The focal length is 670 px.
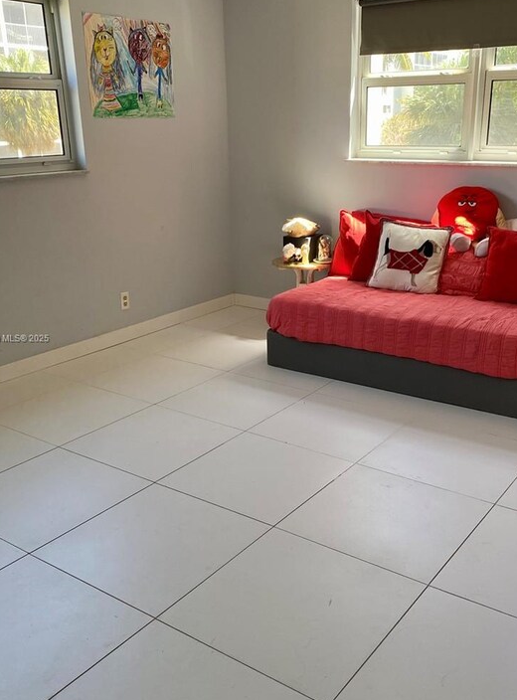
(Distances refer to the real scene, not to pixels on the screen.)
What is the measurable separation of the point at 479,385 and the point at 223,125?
2.86 m

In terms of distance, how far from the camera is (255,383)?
12.2 ft

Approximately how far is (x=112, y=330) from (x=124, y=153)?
115cm

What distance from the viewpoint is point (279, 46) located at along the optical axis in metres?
4.57

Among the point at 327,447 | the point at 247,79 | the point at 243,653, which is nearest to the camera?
the point at 243,653

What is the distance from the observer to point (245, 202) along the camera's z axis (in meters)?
5.07

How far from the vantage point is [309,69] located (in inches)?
177

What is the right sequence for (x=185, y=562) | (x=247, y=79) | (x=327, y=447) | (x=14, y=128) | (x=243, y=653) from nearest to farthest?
(x=243, y=653) → (x=185, y=562) → (x=327, y=447) → (x=14, y=128) → (x=247, y=79)

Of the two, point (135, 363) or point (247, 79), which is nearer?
point (135, 363)

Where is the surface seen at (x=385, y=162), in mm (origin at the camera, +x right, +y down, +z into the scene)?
(820, -1215, 4324)

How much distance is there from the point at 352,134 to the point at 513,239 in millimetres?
1432

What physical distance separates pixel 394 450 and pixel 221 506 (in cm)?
85

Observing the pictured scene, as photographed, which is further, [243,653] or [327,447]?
[327,447]

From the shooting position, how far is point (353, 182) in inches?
177

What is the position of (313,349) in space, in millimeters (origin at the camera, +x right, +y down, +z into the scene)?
(309, -4, 3758)

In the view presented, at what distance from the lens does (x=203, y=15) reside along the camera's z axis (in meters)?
4.62

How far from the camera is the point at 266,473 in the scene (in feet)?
9.03

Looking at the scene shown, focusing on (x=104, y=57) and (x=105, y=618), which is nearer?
(x=105, y=618)

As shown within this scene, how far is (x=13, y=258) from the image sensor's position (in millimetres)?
3698

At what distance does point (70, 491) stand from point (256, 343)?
2.00m

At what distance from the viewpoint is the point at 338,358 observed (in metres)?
3.68

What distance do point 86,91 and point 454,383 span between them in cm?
269

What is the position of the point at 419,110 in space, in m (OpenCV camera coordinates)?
(1.02, -1.52, 4.24)
